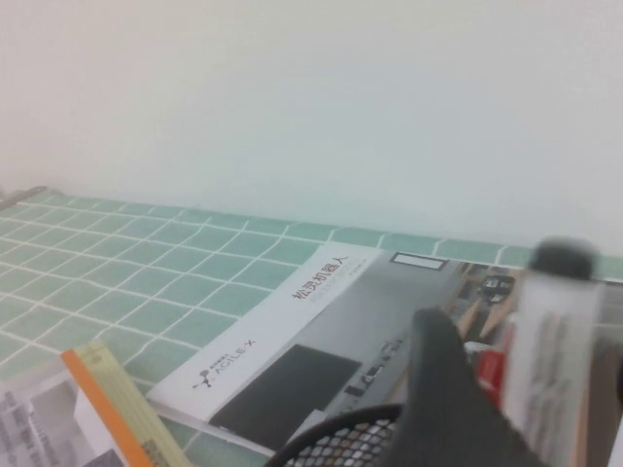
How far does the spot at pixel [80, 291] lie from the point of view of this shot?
about 0.499 m
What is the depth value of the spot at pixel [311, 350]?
about 0.375 m
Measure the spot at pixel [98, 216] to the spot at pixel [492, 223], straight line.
about 0.420 m
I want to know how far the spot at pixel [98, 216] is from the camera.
about 0.653 m
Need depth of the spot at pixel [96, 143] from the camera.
about 0.655 m
